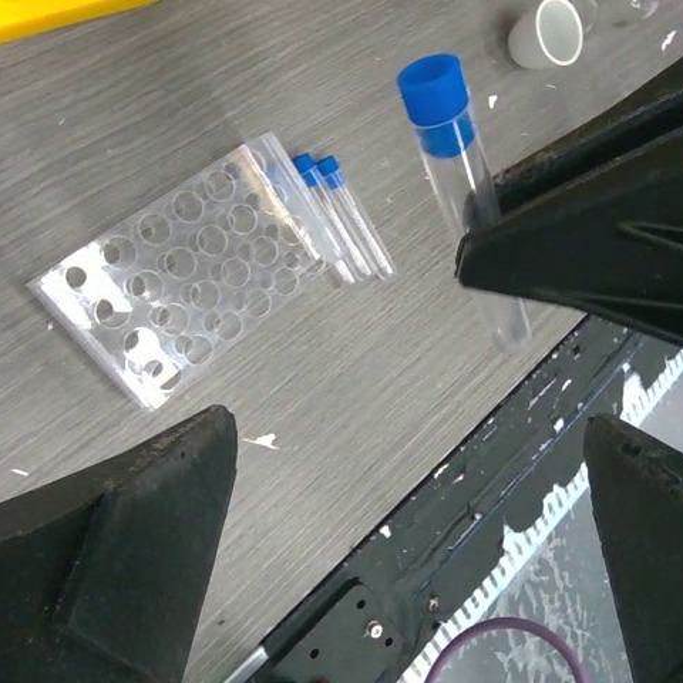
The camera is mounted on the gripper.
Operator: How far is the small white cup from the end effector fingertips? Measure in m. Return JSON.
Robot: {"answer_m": 0.368}
